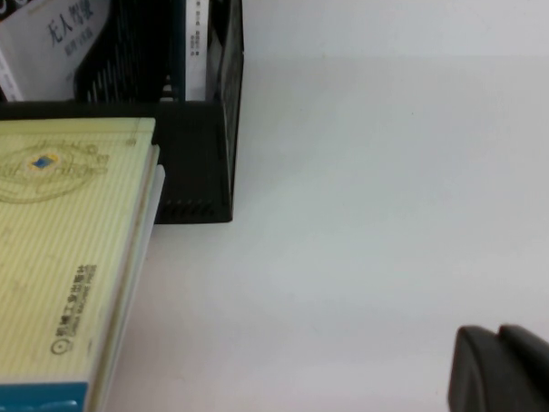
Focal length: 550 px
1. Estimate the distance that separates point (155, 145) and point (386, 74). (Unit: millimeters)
~300 mm
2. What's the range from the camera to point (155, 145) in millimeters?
~332 mm
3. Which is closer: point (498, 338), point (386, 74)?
point (498, 338)
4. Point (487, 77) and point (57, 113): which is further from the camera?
point (487, 77)
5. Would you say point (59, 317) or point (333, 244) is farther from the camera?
point (333, 244)
